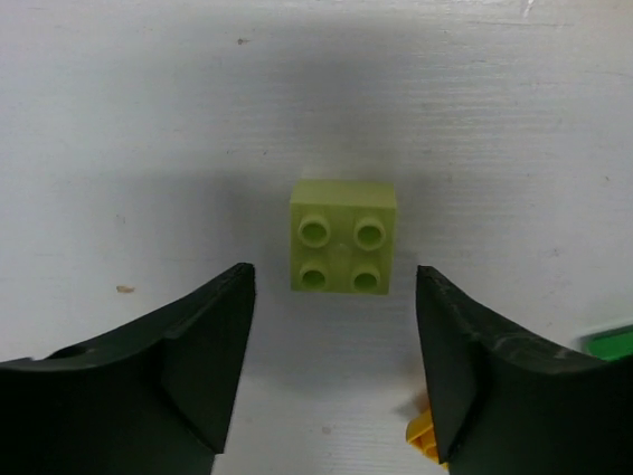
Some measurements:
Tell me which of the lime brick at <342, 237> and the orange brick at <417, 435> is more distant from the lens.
The orange brick, I'd say.

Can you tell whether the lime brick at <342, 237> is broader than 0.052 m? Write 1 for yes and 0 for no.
0

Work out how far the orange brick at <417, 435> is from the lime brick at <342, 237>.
About 9.4 cm.

